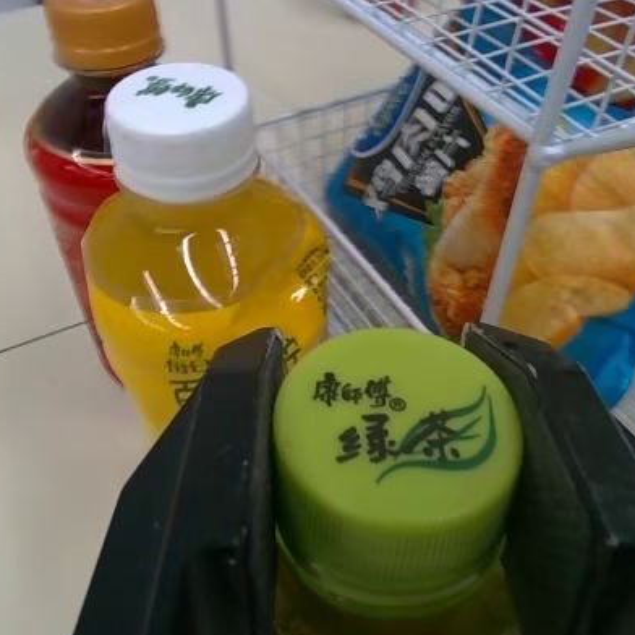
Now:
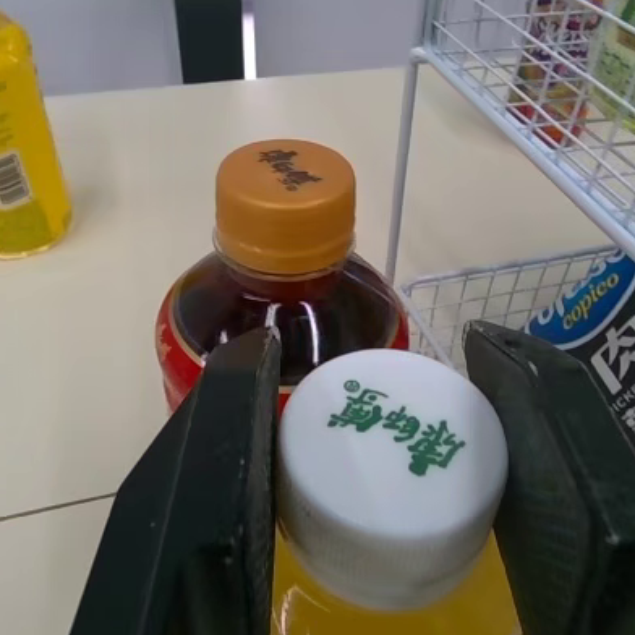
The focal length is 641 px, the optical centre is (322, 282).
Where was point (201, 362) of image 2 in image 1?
[61, 152]
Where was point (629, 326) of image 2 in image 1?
[414, 117]
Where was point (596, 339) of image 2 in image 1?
[395, 135]
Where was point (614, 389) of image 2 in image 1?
[407, 166]
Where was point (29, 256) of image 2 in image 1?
out of view
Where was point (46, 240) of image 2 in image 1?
out of view
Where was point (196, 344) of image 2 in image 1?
[55, 140]
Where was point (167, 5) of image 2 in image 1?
out of view
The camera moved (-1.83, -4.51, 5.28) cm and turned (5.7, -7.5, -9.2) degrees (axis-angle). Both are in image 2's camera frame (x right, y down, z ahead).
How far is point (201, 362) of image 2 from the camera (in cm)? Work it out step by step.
Same point in image 1: (61, 152)
Lens distortion: small
With the camera's turn undone = (61, 152) rotated by (-5.7, 7.5, 9.2) degrees = (175, 190)
Shift in y = 190 − 362 = -172 px
Pixels from centre = 190 − 282 = -92 px
Depth = (focal length × move down − pixels from centre × move ahead) ÷ shift = (641 × (-4.51) − (-92) × 5.28) ÷ (-172) = (-2890.91 − (-485.76)) ÷ (-172) = -2405.15 ÷ (-172) = 14.0 cm
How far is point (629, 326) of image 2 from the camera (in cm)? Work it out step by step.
Same point in image 1: (414, 117)
Lens distortion: small
With the camera's turn undone = (414, 117) rotated by (-5.7, 7.5, 9.2) degrees = (520, 203)
Shift in y = 203 − 326 = -123 px
Pixels from centre = 203 − 282 = -79 px
Depth = (focal length × move down − pixels from centre × move ahead) ÷ shift = (641 × (-4.51) − (-79) × 5.28) ÷ (-123) = (-2890.91 − (-417.12)) ÷ (-123) = -2473.79 ÷ (-123) = 20.1 cm
